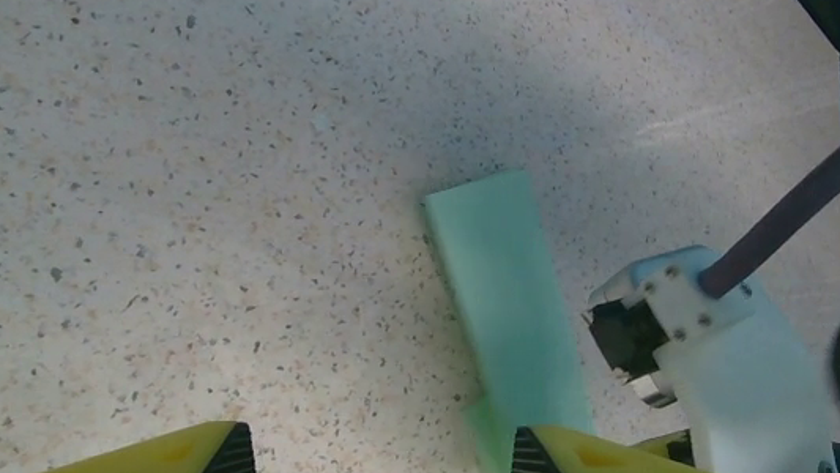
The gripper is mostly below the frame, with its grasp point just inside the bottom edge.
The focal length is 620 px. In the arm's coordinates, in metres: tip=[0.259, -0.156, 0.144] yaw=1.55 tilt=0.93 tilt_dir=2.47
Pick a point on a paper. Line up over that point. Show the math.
Paper: pixel (501, 294)
Going straight down, the gripper lands at: (122, 403)
Offset right in the picture ≈ 0.180 m
Offset up in the picture ≈ 0.048 m
Picture right, in the arm's axes = (cos(yaw), sin(yaw)) = (cos(1.55), sin(1.55)) = (0.021, 1.000)
Picture up, in the arm's axes = (-sin(yaw), cos(yaw)) = (-1.000, 0.021)
Move = offset right × picture right + offset up × picture up = 0.180 × (0.021, 1.000) + 0.048 × (-1.000, 0.021) = (-0.044, 0.181) m
Target = tip + move = (0.259, -0.156) + (-0.044, 0.181) = (0.215, 0.025) m
Distance to move = √((-0.044)² + 0.181²) = 0.186 m
Lined up before moving (within 0.02 m)? 0.186 ≥ 0.02, so no
